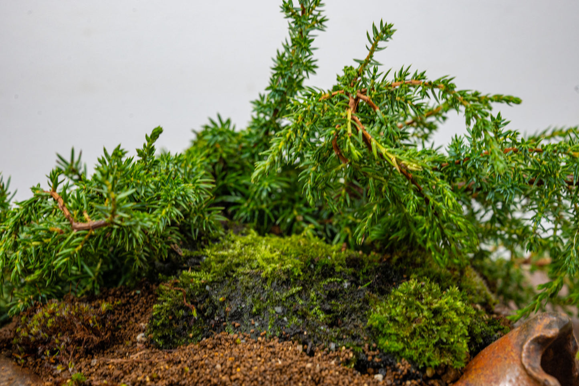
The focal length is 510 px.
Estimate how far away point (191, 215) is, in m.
0.205
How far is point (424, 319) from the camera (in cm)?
16.8
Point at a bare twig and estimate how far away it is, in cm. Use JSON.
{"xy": [70, 216], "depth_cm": 15.9}
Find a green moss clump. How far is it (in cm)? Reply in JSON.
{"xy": [318, 300], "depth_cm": 18.3}
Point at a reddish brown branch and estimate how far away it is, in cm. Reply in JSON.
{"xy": [486, 153], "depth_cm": 18.4}
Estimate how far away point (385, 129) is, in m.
0.174
